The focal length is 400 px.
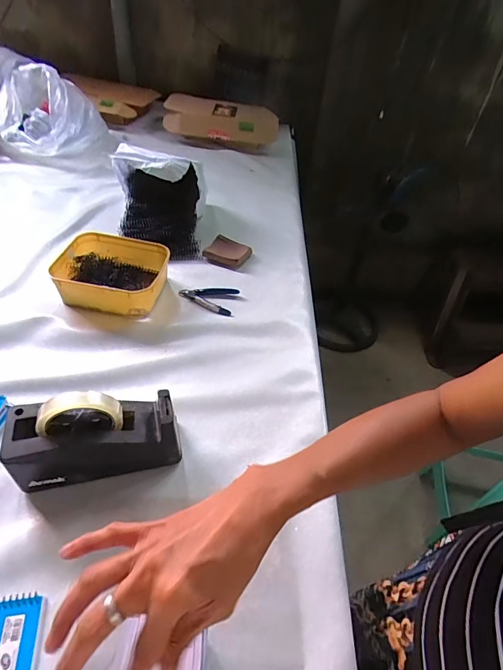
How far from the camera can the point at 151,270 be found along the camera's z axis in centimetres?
84.6

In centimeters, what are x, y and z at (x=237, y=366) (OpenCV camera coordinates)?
(-2.5, 5.5, 68.6)

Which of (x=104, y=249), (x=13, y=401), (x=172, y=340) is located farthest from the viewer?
(x=104, y=249)

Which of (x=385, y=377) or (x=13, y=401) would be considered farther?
(x=385, y=377)

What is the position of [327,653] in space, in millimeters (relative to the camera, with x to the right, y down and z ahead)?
(81, 338, 419)

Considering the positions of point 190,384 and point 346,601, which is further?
point 190,384

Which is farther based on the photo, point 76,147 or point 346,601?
point 76,147

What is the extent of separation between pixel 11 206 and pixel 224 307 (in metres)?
0.724

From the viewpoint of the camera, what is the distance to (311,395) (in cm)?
65.0

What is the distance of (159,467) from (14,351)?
1.094 ft

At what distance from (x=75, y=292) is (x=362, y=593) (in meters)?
0.678

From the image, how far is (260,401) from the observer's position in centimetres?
63.6

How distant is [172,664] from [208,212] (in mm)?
918

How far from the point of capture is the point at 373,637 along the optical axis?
0.506 meters

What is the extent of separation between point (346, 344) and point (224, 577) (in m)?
1.763

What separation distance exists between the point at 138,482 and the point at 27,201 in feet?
2.991

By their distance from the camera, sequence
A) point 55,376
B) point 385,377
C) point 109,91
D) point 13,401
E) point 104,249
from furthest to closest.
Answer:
point 385,377, point 109,91, point 104,249, point 55,376, point 13,401

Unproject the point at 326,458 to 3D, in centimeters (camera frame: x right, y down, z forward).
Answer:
(5.9, 9.8, 31.3)

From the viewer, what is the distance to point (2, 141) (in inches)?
46.08

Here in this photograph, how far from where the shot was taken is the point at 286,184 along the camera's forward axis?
3.960ft

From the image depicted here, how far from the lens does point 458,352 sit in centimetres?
185.8

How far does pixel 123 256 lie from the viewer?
83.4 centimetres

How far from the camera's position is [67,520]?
47.3cm
